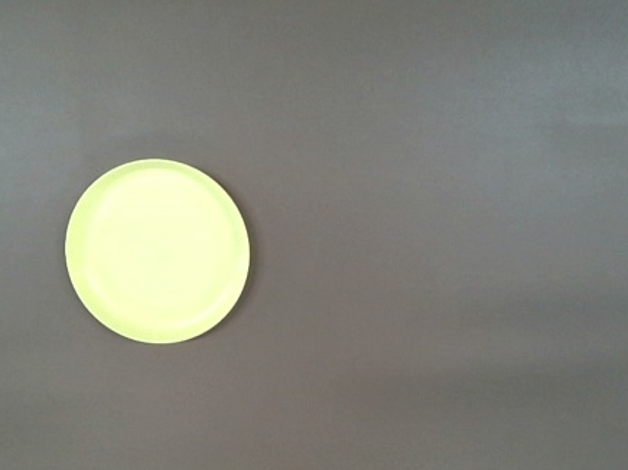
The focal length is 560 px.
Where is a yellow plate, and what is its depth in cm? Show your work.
Location: (158, 242)
Opposite edges: (91, 185), (223, 316)
Apparent span = √((223 - 91)² + (316 - 185)²) = 186 px
Physical span ≈ 18.5 cm
Distance = focal length × physical span / apparent span = 560 × 18.5 / 186 = 55.7 cm
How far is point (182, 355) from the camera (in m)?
0.60
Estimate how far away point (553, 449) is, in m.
0.61
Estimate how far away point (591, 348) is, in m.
0.58
